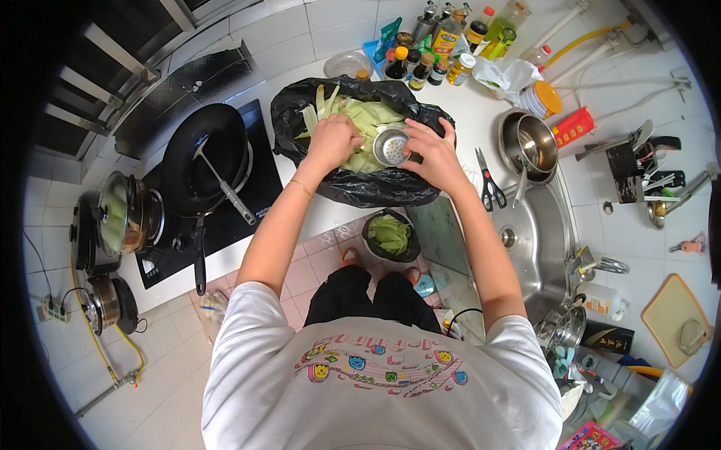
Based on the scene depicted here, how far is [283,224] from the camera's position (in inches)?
12.91

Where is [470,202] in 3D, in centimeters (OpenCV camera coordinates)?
(16.2, -4.9, 36.4)

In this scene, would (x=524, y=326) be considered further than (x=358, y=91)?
No

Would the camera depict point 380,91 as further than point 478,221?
Yes

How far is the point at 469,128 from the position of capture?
2.088 ft

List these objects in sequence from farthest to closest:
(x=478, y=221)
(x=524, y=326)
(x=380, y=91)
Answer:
(x=380, y=91) → (x=478, y=221) → (x=524, y=326)

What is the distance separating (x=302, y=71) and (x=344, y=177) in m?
0.457

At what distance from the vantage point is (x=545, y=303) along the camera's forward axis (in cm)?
77.2

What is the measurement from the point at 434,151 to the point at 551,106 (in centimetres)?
58.4

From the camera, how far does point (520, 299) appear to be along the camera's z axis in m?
0.320

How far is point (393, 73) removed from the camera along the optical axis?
19.15 inches

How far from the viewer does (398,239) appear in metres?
1.111

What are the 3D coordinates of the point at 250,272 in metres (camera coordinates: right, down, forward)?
(-0.185, 0.061, 0.305)

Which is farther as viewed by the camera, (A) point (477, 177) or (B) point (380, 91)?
(A) point (477, 177)

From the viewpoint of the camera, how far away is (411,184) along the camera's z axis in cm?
45.5

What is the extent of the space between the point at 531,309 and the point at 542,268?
0.613ft

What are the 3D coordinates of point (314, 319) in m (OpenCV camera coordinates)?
(-0.152, 0.218, 0.531)

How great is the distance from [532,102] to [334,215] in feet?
2.432

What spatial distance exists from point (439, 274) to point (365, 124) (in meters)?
1.059

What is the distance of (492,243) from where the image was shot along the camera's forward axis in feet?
1.167

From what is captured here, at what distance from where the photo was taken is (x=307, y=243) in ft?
4.360

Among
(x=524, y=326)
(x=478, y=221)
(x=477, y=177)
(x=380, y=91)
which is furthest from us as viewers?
(x=477, y=177)

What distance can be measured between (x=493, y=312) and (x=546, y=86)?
0.749 metres
